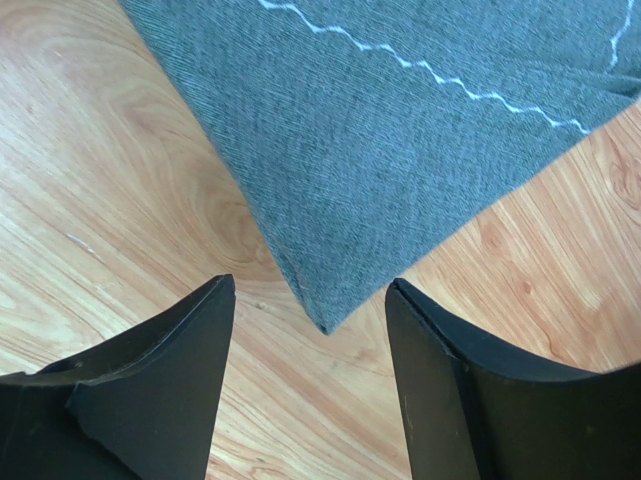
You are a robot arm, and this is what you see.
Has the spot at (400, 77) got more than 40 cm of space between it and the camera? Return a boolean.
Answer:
false
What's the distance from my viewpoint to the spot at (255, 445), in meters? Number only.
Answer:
0.228
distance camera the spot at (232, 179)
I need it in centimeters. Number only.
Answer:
19.2
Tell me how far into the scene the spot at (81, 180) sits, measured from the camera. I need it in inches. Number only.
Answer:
6.7
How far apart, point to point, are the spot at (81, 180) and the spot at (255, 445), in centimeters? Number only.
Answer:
15.8
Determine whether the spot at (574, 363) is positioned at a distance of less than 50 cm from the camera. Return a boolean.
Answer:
true
